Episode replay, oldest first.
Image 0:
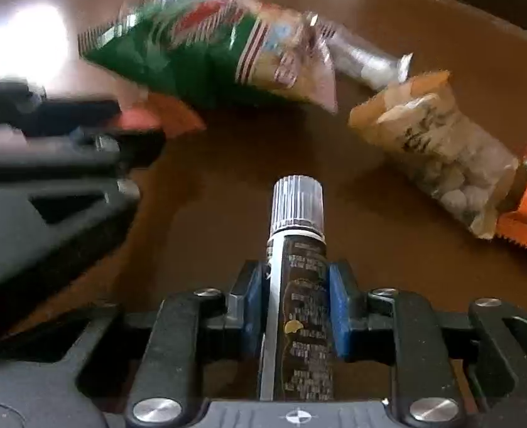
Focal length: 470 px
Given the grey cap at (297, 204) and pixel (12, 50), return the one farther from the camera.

Pixel (12, 50).

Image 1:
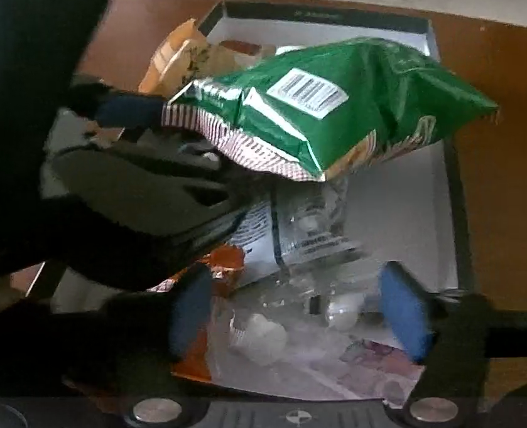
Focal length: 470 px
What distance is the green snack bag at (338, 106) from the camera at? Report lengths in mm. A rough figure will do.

Around 181 millimetres.

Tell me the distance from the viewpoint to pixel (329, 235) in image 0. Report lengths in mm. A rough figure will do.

Around 212 millimetres.

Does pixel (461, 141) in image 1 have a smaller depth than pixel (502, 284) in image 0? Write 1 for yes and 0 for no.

0

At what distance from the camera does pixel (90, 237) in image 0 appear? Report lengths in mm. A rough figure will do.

Around 116 millimetres.

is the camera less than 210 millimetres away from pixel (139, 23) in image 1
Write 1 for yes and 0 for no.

0

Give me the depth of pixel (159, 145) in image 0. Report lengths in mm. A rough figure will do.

Around 193 millimetres.

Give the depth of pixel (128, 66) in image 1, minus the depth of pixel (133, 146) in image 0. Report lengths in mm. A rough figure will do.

184 millimetres.

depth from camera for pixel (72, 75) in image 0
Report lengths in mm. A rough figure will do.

Around 278 millimetres.

